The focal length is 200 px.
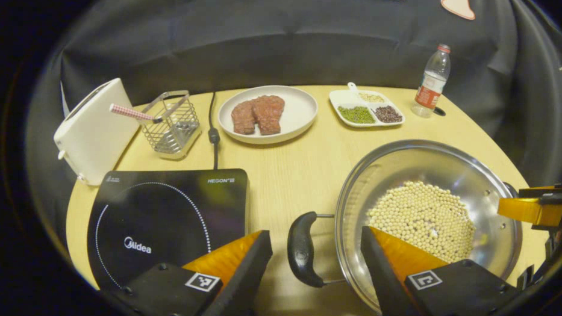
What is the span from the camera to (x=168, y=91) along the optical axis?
520 mm

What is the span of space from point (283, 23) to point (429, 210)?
56.7 cm

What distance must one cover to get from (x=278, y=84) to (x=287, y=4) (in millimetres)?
276

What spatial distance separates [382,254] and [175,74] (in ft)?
2.141

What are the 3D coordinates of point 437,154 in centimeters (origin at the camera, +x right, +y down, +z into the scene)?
(22.9, -0.2, 21.7)

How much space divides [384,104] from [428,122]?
139 millimetres

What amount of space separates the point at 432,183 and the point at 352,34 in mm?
478

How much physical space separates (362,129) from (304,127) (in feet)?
0.444

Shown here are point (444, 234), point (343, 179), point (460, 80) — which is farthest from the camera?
point (460, 80)

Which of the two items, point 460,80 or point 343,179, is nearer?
point 343,179

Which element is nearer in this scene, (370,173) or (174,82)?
(370,173)

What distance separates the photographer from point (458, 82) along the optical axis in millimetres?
463

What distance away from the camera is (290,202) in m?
0.282

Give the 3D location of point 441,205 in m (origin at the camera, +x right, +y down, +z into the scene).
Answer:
(0.240, 0.089, 0.209)

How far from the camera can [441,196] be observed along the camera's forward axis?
0.217 m

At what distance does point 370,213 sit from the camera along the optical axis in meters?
0.224

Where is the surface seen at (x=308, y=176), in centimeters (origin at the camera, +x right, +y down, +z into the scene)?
(4.4, 3.4, 31.5)

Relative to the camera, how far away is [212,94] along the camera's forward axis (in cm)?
53.6

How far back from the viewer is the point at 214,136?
0.344 m

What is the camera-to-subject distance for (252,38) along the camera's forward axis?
1.370 feet

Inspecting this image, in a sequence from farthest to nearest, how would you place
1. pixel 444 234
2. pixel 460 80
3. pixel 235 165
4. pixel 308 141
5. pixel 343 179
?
1. pixel 460 80
2. pixel 308 141
3. pixel 235 165
4. pixel 343 179
5. pixel 444 234

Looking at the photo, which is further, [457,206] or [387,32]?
[387,32]

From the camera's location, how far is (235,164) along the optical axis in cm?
34.5
